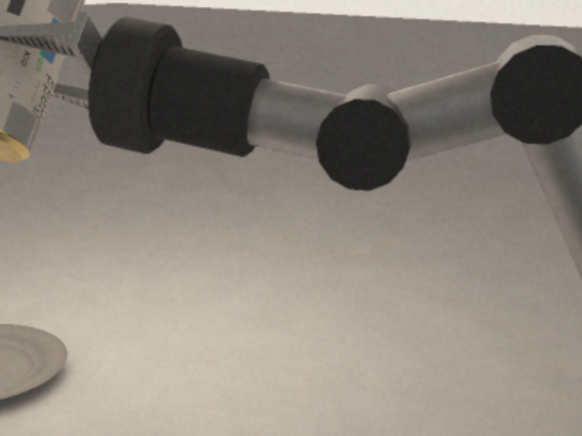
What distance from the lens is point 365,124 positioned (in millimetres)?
504

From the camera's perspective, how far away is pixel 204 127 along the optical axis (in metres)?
0.528

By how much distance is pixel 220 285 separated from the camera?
1.038 meters

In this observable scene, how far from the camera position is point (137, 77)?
51.8 centimetres

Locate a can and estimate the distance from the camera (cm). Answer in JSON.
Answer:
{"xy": [2, 73], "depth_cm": 53.9}

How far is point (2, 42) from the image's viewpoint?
543mm
